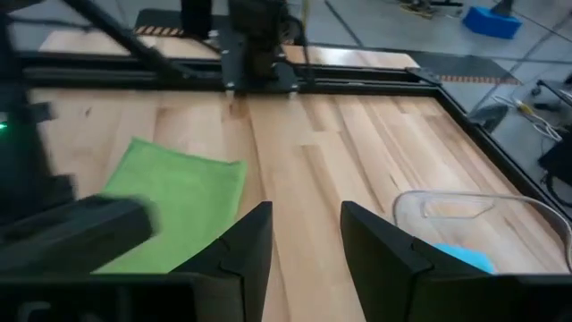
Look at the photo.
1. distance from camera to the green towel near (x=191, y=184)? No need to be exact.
approximately 14 inches
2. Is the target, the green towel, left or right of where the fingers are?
left
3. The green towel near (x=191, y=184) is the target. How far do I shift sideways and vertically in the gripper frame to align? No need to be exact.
left 5 inches, then down 4 inches
